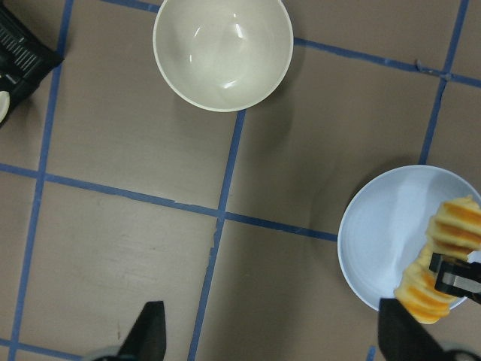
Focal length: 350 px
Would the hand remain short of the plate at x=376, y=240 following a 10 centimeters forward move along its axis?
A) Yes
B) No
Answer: A
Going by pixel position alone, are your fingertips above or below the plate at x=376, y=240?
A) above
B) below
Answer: B
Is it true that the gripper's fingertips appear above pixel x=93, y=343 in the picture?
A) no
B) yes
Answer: B
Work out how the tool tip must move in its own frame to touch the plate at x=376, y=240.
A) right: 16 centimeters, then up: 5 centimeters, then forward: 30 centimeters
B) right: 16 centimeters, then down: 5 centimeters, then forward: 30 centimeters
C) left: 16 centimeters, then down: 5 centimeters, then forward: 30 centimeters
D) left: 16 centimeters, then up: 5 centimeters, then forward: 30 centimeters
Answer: B
